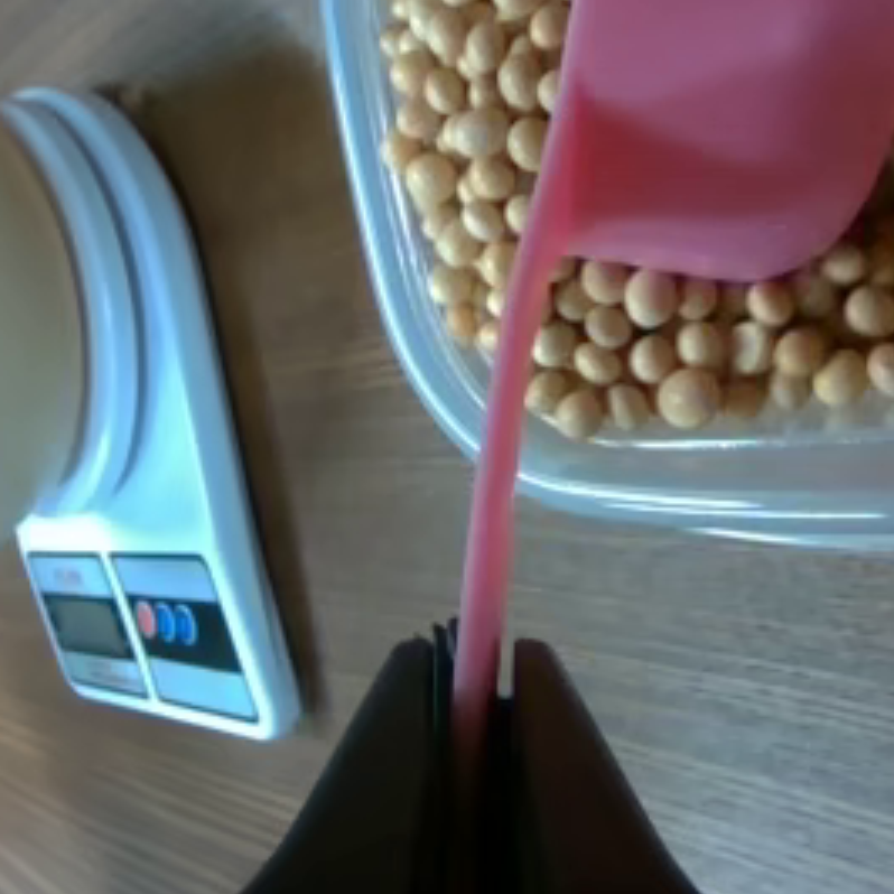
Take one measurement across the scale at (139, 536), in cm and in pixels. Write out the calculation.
Real size: about 21.4 cm
Edges: (35, 89), (182, 720)
Size in the image = sqrt((182 - 35)^2 + (720 - 89)^2) = 648 px
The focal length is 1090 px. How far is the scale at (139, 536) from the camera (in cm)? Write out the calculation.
Depth = focal length * real size / size in the image = 1090 * 21.4 / 648 = 36.0 cm
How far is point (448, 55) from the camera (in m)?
0.157
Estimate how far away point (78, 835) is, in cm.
48.1
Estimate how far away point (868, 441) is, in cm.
12.3
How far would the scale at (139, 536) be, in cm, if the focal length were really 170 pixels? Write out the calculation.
Depth = focal length * real size / size in the image = 170 * 21.4 / 648 = 5.6 cm
